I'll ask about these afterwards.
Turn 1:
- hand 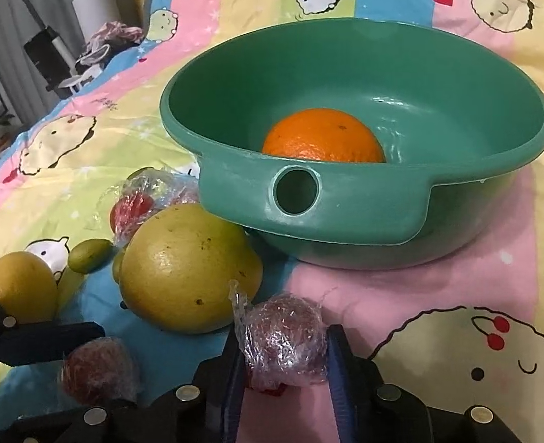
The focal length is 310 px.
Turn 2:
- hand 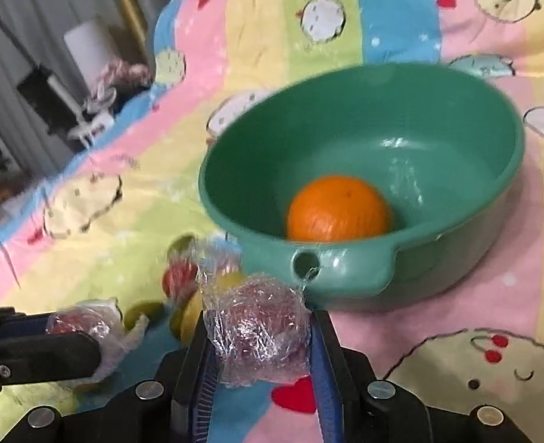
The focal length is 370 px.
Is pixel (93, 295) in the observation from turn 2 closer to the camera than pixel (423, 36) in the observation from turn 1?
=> Nope.
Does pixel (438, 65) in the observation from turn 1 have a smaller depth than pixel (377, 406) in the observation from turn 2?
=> Nope.
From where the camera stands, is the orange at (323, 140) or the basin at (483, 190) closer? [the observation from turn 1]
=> The basin.
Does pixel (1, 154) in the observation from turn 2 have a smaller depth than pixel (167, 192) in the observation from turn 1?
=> Nope.
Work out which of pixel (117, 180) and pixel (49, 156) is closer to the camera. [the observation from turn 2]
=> Pixel (117, 180).
